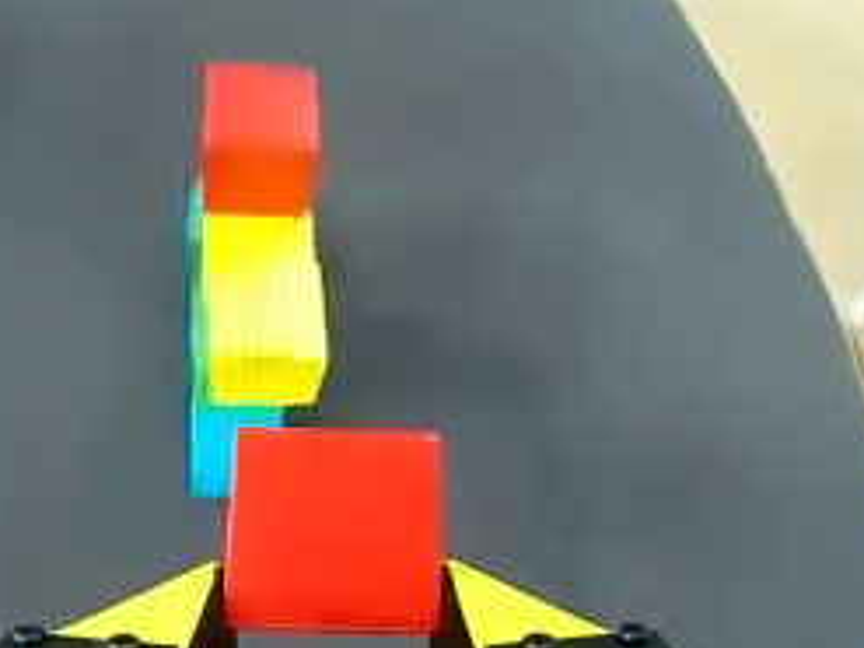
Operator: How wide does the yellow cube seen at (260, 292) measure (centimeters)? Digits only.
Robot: 3.2
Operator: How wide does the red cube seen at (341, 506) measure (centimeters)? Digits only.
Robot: 2.9
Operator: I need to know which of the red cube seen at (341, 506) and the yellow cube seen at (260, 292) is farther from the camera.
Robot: yellow cube
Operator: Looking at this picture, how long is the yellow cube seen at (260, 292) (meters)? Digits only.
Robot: 0.051
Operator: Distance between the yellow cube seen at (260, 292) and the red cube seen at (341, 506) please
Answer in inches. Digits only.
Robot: 4.0
